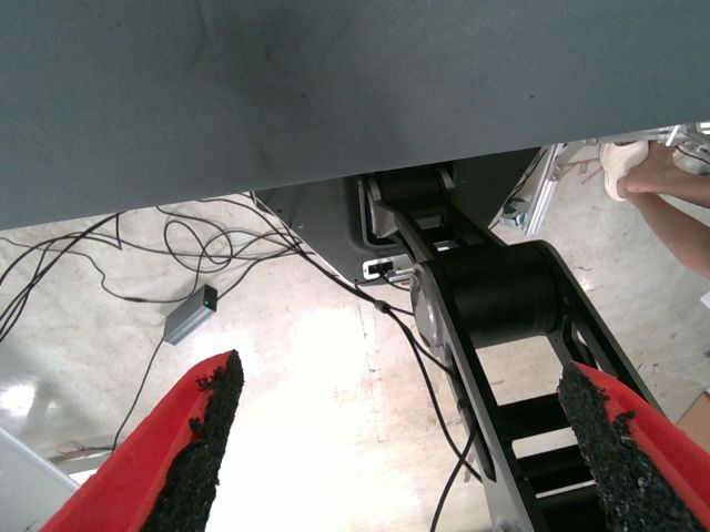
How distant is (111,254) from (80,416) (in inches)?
32.37

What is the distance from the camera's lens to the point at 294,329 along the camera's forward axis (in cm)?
154.8

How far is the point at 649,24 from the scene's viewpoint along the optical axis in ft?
0.62

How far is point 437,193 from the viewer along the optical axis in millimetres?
826

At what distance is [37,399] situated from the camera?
5.011ft

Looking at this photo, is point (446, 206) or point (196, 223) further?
point (196, 223)

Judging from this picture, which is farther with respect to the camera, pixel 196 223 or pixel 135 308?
pixel 135 308

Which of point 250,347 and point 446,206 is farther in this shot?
point 250,347

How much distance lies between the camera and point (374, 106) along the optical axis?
0.19 metres

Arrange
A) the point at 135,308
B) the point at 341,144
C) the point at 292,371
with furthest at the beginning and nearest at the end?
1. the point at 292,371
2. the point at 135,308
3. the point at 341,144

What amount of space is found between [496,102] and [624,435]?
164mm

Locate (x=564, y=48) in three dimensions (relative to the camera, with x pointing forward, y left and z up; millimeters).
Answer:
(187, -89, 98)

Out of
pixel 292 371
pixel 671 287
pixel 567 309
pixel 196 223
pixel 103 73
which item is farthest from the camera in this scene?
pixel 671 287

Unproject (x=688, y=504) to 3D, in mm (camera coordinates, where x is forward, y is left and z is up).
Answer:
(61, -47, -34)

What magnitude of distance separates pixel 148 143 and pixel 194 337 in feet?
4.65

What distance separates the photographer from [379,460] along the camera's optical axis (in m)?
2.34

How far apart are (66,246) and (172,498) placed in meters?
1.35

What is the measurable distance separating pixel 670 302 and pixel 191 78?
2.37 metres

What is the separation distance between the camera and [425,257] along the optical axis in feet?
1.94

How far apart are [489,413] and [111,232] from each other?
113.6cm

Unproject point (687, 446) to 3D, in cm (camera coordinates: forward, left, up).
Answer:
(6.7, -5.1, -2.7)

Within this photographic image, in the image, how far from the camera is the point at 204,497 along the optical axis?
73 mm

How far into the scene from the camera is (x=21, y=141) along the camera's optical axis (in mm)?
165
